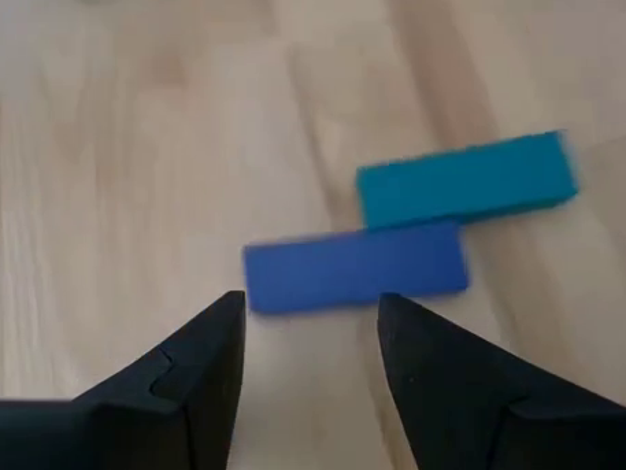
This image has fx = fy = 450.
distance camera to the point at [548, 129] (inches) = 6.9
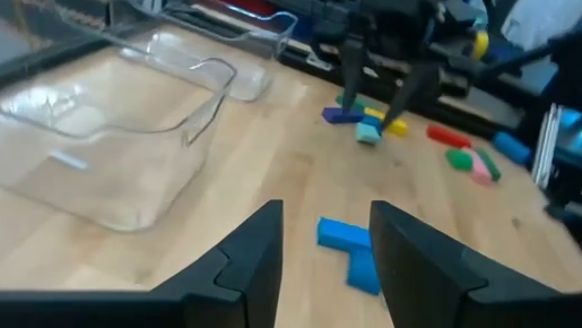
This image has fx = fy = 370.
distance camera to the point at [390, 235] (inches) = 3.5
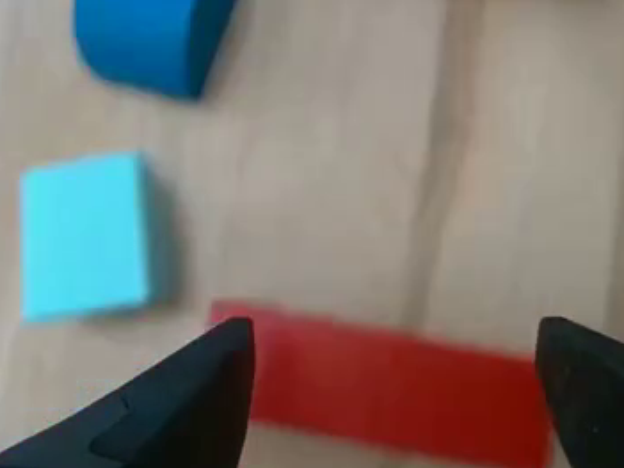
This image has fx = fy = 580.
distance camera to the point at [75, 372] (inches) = 5.5
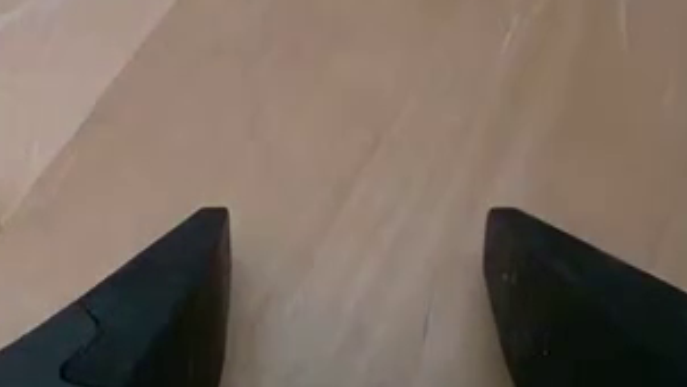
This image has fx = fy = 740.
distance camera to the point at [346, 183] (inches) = 4.8
